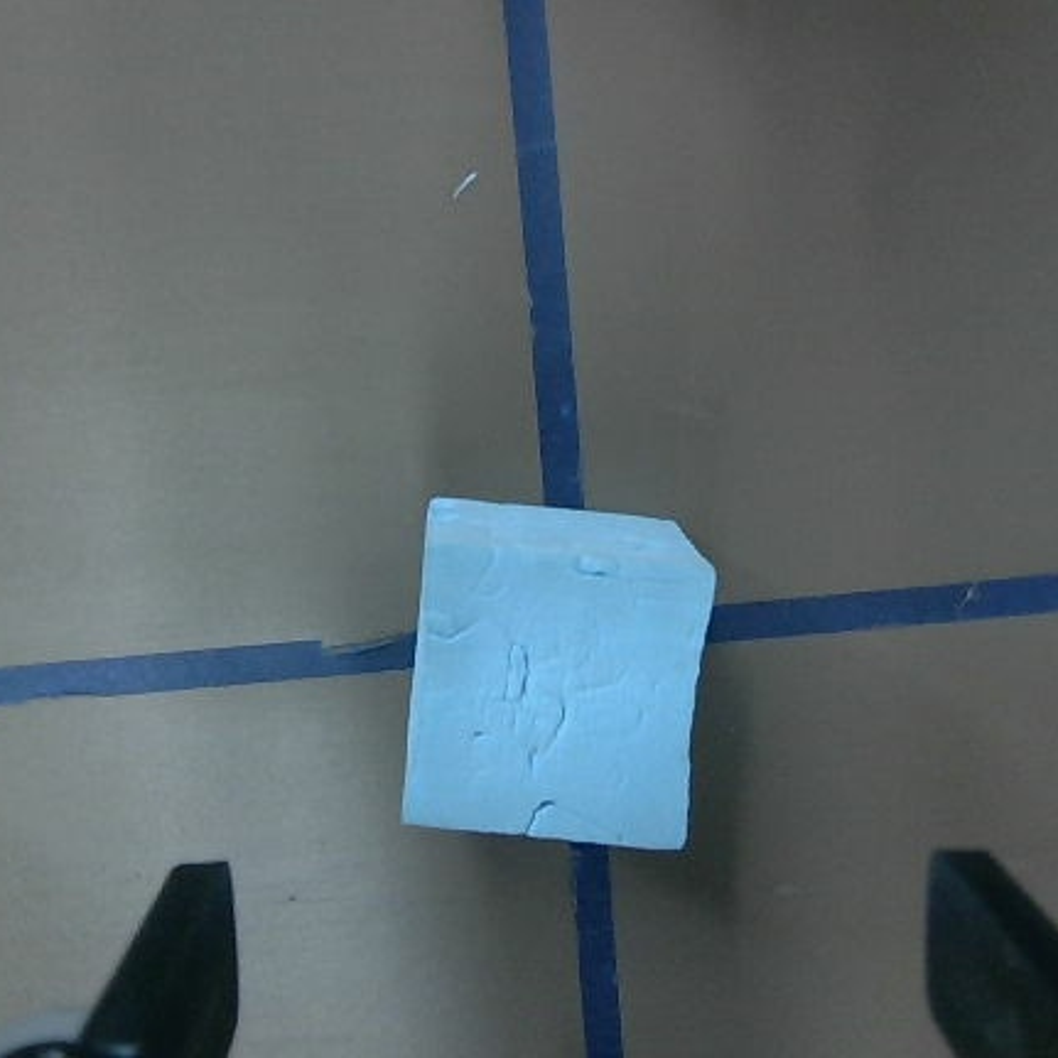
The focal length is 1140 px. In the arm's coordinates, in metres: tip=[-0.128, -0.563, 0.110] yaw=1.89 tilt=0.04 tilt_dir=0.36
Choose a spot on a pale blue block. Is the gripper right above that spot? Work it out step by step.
Pale blue block: at (563, 617)
Spot straight below the gripper: (544, 696)
Offset right in the picture: about 0.003 m
Offset up in the picture: about 0.017 m
Picture right, in the arm's axes = (cos(yaw), sin(yaw)) = (cos(1.89), sin(1.89)) = (-0.314, 0.949)
Picture up, in the arm's axes = (-sin(yaw), cos(yaw)) = (-0.949, -0.314)
Move = offset right * picture right + offset up * picture up = 0.003 * (-0.314, 0.949) + 0.017 * (-0.949, -0.314) = (-0.017, -0.002) m
Target = tip + move = (-0.128, -0.563) + (-0.017, -0.002) = (-0.145, -0.565) m
Length of the move = sqrt((-0.017)^2 + (-0.002)^2) = 0.017 m
Lined up (within 0.02 m)? 0.017 < 0.02, so yes
